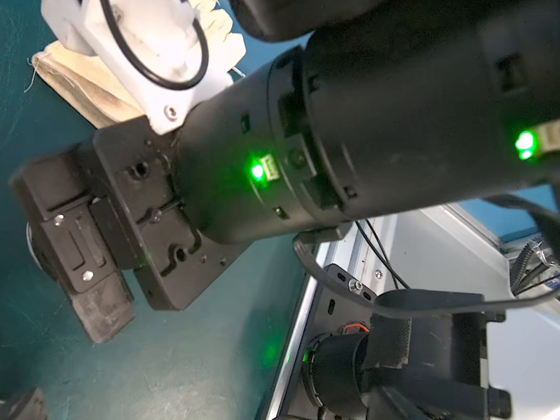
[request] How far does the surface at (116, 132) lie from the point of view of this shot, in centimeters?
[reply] Depth: 10.5 cm.
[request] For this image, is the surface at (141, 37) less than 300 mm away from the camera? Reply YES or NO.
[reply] YES
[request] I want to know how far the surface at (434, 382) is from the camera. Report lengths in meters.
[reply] Roughly 0.222 m from the viewpoint.
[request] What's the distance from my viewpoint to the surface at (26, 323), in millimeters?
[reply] The depth is 206 mm.
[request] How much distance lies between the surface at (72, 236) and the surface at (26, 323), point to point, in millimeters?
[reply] Approximately 162 mm.
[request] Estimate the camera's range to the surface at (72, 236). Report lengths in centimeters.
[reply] Somewhere near 10.2 cm.
